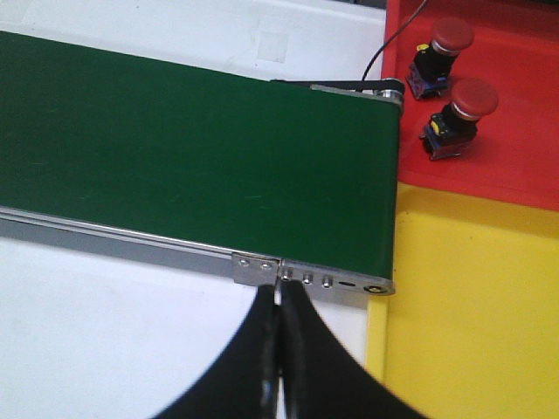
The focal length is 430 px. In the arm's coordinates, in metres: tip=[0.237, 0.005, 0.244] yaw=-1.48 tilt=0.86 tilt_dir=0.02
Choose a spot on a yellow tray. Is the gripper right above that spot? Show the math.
Yellow tray: pixel (465, 338)
Spot straight below the gripper: (264, 392)
Gap right in the image: about 0.160 m
Gap up in the image: about 0.039 m
Image right, in the arm's axes = (cos(yaw), sin(yaw)) = (cos(-1.48), sin(-1.48)) = (0.091, -0.996)
Image up, in the arm's axes = (-sin(yaw), cos(yaw)) = (0.996, 0.091)
Move = gap right * image right + gap up * image up = 0.160 * (0.091, -0.996) + 0.039 * (0.996, 0.091) = (0.053, -0.156) m
New position = tip + move = (0.237, 0.005) + (0.053, -0.156) = (0.290, -0.151) m
Distance to move = sqrt(0.053^2 + (-0.156)^2) = 0.165 m
Lined up (within 0.02 m)? 0.165 >= 0.02, so no
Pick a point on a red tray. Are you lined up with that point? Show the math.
Red tray: pixel (509, 165)
Spot straight below the gripper: (264, 392)
Gap right in the image: about 0.238 m
Gap up in the image: about 0.199 m
Image right, in the arm's axes = (cos(yaw), sin(yaw)) = (cos(-1.48), sin(-1.48)) = (0.091, -0.996)
Image up, in the arm's axes = (-sin(yaw), cos(yaw)) = (0.996, 0.091)
Move = gap right * image right + gap up * image up = 0.238 * (0.091, -0.996) + 0.199 * (0.996, 0.091) = (0.220, -0.219) m
New position = tip + move = (0.237, 0.005) + (0.220, -0.219) = (0.457, -0.214) m
Distance to move = sqrt(0.220^2 + (-0.219)^2) = 0.310 m
Lined up (within 0.02 m)? 0.310 >= 0.02, so no
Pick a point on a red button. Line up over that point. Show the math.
Red button: pixel (452, 34)
Spot straight below the gripper: (264, 392)
Gap right in the image: about 0.165 m
Gap up in the image: about 0.284 m
Image right, in the arm's axes = (cos(yaw), sin(yaw)) = (cos(-1.48), sin(-1.48)) = (0.091, -0.996)
Image up, in the arm's axes = (-sin(yaw), cos(yaw)) = (0.996, 0.091)
Move = gap right * image right + gap up * image up = 0.165 * (0.091, -0.996) + 0.284 * (0.996, 0.091) = (0.298, -0.138) m
New position = tip + move = (0.237, 0.005) + (0.298, -0.138) = (0.535, -0.133) m
Distance to move = sqrt(0.298^2 + (-0.138)^2) = 0.328 m
Lined up already (within 0.02 m)? 0.328 >= 0.02, so no
